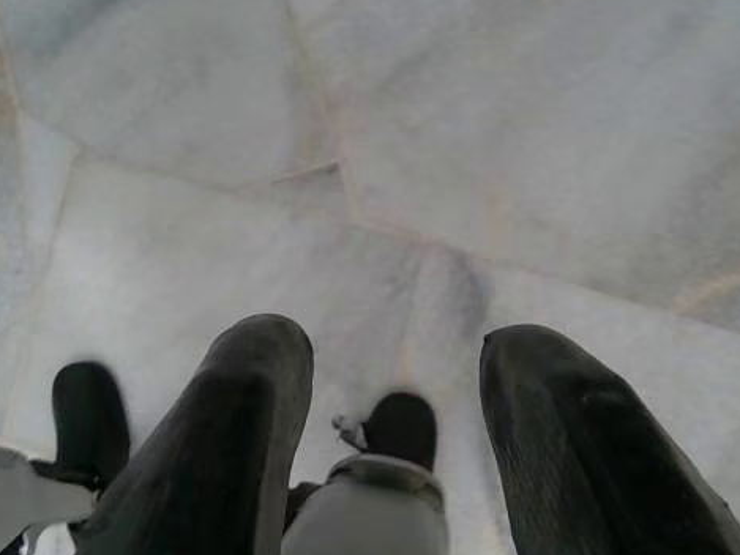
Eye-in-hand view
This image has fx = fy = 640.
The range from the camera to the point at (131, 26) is 0.688 m.
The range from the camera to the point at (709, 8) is 0.649 m.
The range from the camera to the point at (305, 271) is 0.657 m.
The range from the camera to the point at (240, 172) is 0.669 m.
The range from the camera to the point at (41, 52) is 0.695 m.
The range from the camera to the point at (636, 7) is 0.655 m.
